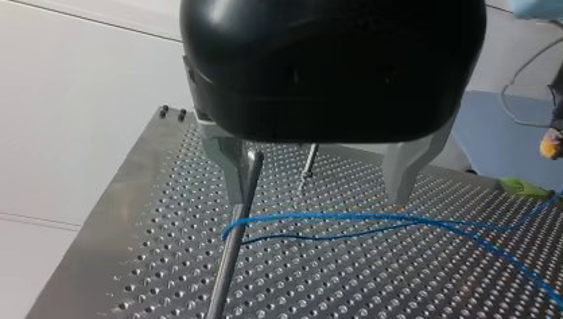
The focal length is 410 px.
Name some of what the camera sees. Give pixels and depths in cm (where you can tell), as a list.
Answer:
- upright post [229,267]: 29.4 cm
- blue cable [373,217]

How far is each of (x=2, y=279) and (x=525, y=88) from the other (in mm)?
1600

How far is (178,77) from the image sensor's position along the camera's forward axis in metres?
1.159

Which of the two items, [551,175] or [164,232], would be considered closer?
[164,232]

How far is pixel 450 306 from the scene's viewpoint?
0.427 m

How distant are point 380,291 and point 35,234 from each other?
126.3 centimetres

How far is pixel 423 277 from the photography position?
0.461 m

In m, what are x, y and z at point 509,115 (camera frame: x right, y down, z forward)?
(0.641, -0.125, 1.150)

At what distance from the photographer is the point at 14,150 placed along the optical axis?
123.3 centimetres

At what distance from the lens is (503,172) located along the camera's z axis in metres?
0.909

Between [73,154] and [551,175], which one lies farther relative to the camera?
[73,154]

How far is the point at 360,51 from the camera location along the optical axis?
78mm

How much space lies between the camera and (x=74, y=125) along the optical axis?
1212 millimetres

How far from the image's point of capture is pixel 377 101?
87 mm

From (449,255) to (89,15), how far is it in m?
1.012

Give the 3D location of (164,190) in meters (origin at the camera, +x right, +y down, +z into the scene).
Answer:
(-0.139, 0.037, 0.488)

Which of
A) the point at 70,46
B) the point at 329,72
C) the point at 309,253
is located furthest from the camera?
the point at 70,46

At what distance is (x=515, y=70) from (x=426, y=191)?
0.771 metres
